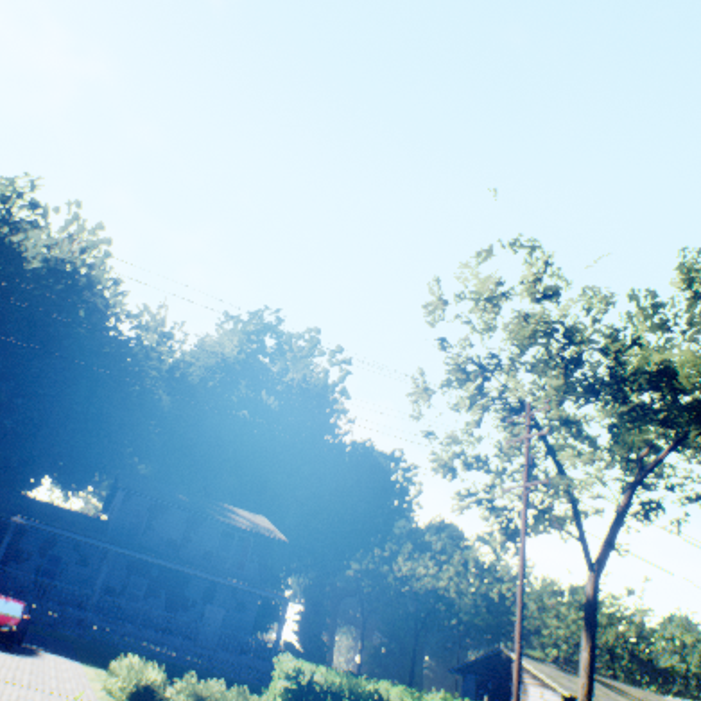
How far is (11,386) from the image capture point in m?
47.8

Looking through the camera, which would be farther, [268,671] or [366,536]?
[366,536]

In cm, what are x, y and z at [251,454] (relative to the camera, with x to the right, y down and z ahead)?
(-1023, 1064, 5674)

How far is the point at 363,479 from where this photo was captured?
57741mm

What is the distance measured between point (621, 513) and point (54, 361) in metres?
45.3

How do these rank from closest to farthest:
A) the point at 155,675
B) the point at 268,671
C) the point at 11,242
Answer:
the point at 155,675
the point at 268,671
the point at 11,242

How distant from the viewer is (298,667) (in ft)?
56.7

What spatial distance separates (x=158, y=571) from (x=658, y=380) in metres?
28.3

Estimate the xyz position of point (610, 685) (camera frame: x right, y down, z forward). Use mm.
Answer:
(18848, 25073, 45516)

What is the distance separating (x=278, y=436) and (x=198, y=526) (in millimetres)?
22332

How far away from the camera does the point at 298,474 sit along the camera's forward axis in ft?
211

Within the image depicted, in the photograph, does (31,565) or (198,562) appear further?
(198,562)

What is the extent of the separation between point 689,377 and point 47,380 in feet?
139

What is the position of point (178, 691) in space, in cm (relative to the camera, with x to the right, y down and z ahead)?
(-501, 983, 1589)

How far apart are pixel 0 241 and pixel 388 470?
40.9 m

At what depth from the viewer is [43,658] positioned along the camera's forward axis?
66.7 feet

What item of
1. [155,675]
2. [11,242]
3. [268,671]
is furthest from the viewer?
[11,242]

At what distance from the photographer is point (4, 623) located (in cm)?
1961

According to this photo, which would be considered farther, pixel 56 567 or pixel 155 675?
pixel 56 567

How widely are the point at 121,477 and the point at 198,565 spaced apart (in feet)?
26.5

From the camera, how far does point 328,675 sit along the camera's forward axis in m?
17.5

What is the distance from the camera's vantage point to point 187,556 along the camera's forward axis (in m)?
34.5

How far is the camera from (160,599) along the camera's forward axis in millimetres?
32924
